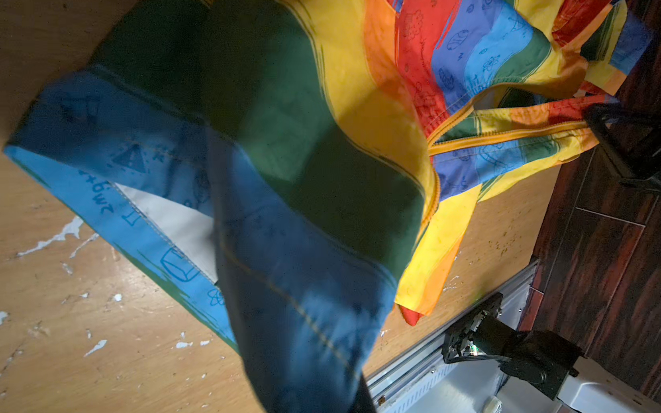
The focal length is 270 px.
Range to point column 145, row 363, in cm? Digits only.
18.0

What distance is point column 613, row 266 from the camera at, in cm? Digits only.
58.9

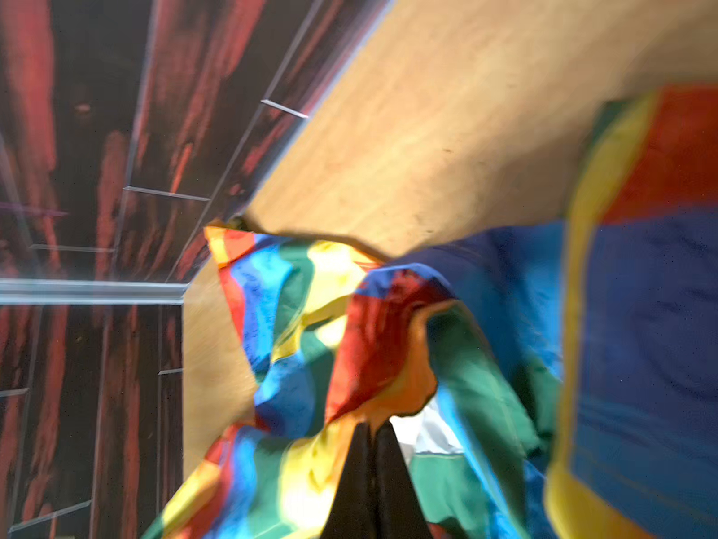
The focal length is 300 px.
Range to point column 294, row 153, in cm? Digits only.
37.5

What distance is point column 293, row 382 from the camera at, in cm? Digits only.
29.4

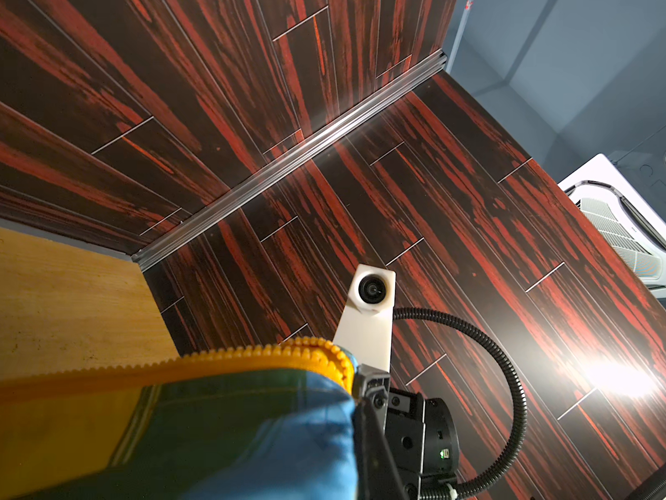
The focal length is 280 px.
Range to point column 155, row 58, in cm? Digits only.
40.7

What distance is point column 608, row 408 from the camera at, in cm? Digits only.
55.3

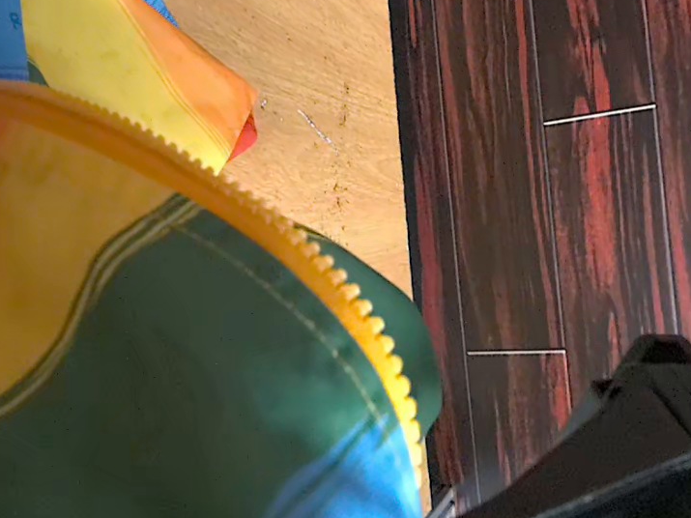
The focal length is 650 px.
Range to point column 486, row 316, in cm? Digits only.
70.9

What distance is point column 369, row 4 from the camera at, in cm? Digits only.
64.5

